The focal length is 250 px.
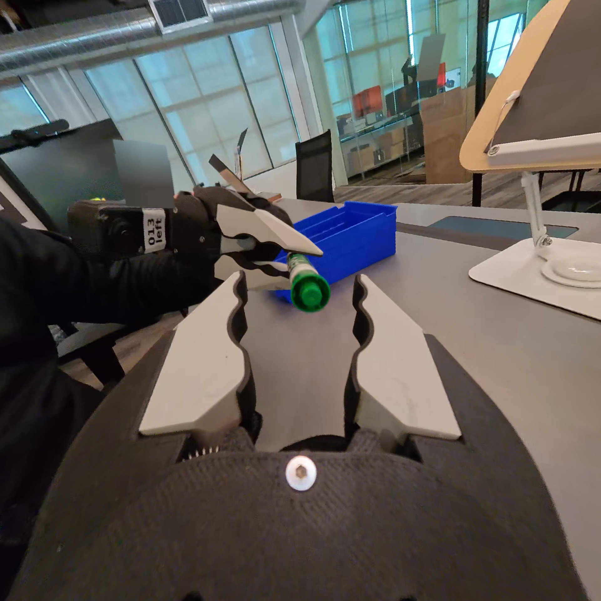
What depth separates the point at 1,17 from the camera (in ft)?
9.564

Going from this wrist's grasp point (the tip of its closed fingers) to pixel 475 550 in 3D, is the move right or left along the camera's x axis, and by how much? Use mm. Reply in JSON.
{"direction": "right", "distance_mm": 27}

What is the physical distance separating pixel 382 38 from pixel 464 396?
6.733 meters

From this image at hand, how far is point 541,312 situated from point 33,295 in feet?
2.035

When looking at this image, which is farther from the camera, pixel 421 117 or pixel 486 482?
pixel 421 117

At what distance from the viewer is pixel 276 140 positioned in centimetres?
490.2

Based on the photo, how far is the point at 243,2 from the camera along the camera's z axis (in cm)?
340.7

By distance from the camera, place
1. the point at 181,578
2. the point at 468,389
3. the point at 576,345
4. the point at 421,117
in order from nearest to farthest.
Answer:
the point at 181,578 → the point at 468,389 → the point at 576,345 → the point at 421,117

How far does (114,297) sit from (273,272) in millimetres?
283

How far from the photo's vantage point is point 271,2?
3.531 m

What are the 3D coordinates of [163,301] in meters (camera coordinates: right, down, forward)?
(-0.203, 0.002, 0.374)

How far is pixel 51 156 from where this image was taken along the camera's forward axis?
2.749 m

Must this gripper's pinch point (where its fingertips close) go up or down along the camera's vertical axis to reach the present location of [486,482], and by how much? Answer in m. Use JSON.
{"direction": "down", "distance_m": 0.053}

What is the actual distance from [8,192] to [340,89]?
5.673 meters

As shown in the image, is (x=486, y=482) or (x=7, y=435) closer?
(x=486, y=482)

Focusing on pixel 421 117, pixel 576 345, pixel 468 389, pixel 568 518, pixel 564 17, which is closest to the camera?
pixel 468 389

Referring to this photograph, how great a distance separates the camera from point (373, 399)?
0.068m

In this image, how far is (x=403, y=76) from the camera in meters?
4.648

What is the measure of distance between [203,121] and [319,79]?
7.116ft

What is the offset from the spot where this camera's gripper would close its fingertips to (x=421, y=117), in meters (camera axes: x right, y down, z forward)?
(1.462, -2.195, 2.888)

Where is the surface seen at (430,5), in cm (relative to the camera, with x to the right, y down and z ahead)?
(223.6, -507.2, 433.5)

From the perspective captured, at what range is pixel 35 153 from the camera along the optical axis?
2.701 metres

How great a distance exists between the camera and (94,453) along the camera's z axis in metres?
0.056

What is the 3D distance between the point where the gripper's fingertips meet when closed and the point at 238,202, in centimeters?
10.2

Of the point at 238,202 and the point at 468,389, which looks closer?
the point at 468,389

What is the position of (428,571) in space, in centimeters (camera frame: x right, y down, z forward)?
(2.0, 4.1, 3.9)

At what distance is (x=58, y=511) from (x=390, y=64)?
21.556ft
